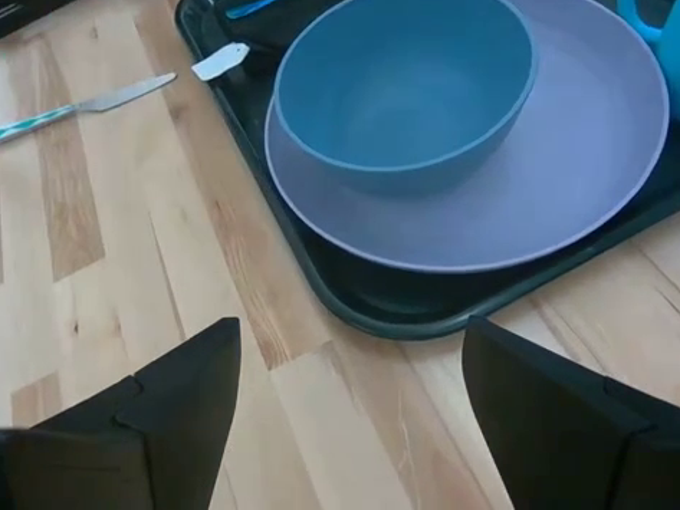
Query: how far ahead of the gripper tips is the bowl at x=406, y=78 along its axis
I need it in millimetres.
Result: 260 millimetres
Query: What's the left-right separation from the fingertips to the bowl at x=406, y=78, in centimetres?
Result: right: 6.0 centimetres
